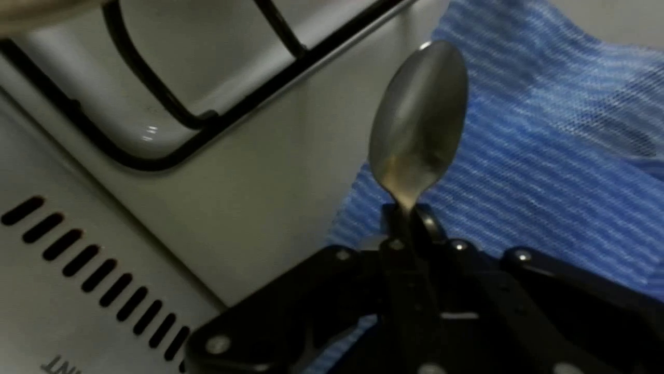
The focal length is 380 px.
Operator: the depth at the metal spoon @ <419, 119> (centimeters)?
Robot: The depth is 15.9cm.
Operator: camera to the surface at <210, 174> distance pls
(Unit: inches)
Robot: It's roughly 8.3in from the lens.
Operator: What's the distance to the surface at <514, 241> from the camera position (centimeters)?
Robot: Depth: 19.8cm.
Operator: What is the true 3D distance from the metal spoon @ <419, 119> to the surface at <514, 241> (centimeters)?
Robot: That's roughly 8.9cm.
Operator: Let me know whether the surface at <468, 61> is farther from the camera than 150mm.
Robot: yep
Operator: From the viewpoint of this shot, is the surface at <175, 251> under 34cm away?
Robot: yep
